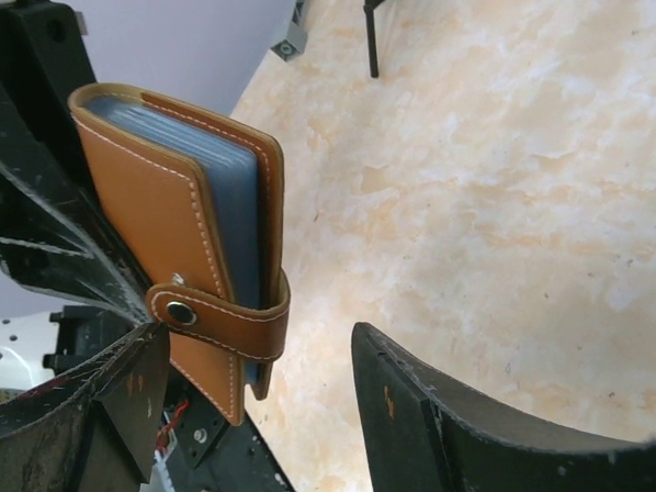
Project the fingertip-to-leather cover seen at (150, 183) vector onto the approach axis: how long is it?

1.7cm more.

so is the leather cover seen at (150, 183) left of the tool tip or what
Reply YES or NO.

YES

